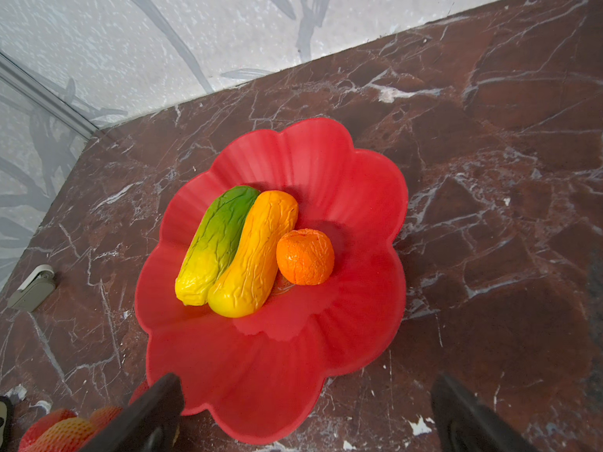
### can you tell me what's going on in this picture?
a red flower-shaped bowl sits on a dark, marble-look surface, holding two long fruit- or vegetable-like items and a round orange one. behind it is a pale wall with a grey plant-like pattern. parts of a dark gripper show along the bottom edge, along with some reddish, bumpy items at the lower left.

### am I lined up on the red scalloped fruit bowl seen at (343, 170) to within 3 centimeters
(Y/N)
N.

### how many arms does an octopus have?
an octopus has eight arms.

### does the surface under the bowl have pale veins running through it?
yes, it's a dark reddish-brown surface with pale veins.

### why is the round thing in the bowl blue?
it isn't blue, the round thing in the bowl is orange.

